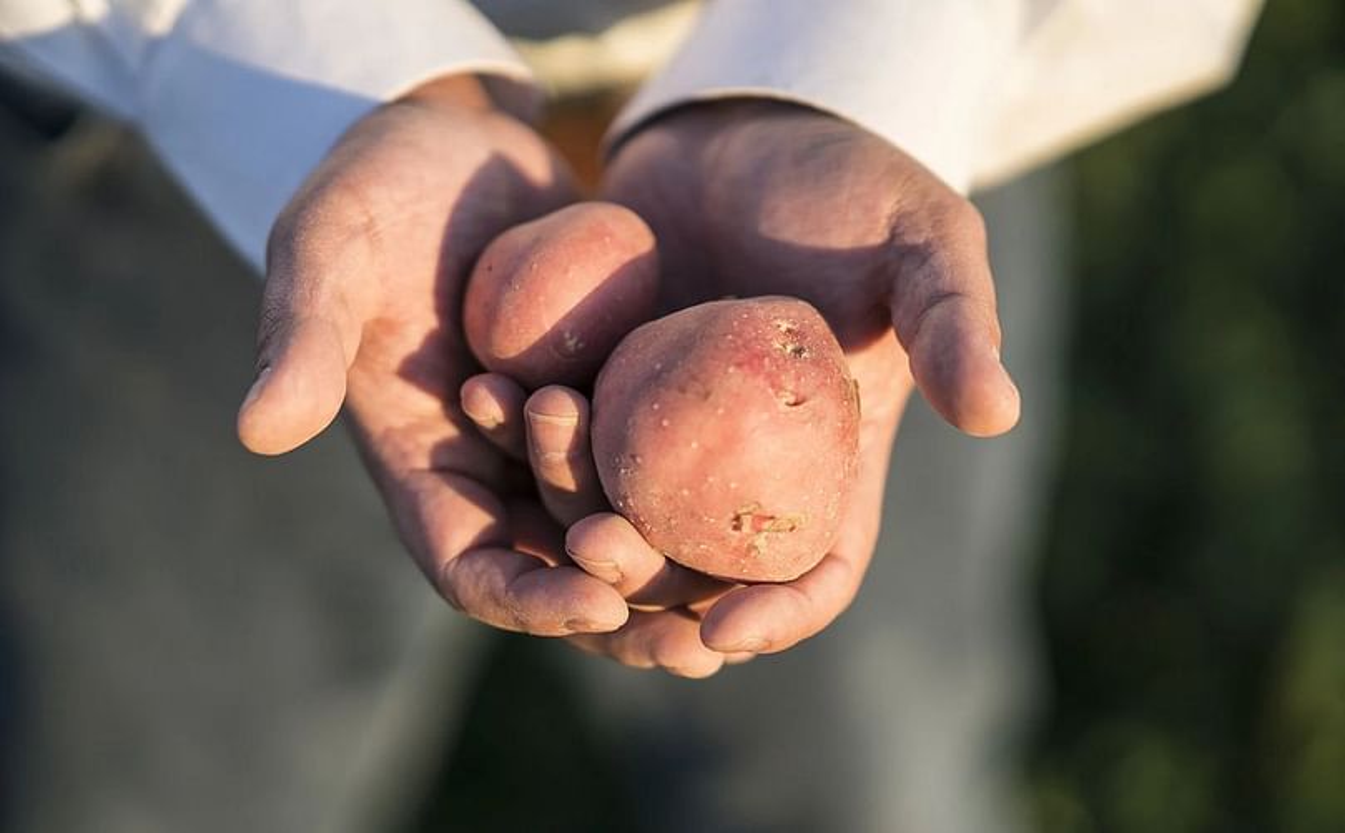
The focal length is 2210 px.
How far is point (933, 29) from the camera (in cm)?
68.6
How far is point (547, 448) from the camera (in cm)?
59.9
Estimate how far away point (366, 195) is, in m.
0.62
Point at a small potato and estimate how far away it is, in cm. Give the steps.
Location: (732, 438)
Endpoints: (702, 305), (765, 581)
Apparent size = √((765 - 702)² + (581 - 305)²) = 283 px
Actual size ≈ 7.5 cm
Distance = focal length × actual size / apparent size = 2210 × 7.5 / 283 = 58.6 cm
